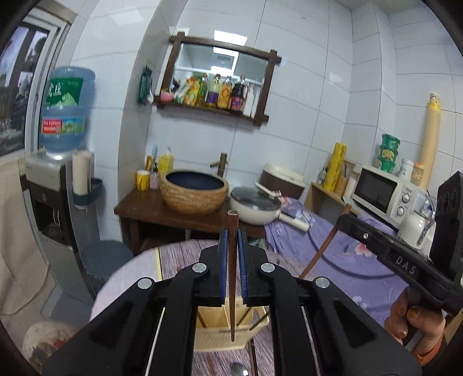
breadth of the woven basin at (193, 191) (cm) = 36.1
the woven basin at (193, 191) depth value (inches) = 32.5
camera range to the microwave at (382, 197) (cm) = 76.4
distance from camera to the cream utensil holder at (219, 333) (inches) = 9.3
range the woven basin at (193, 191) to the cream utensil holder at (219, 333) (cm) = 65.3
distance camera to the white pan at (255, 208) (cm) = 86.8
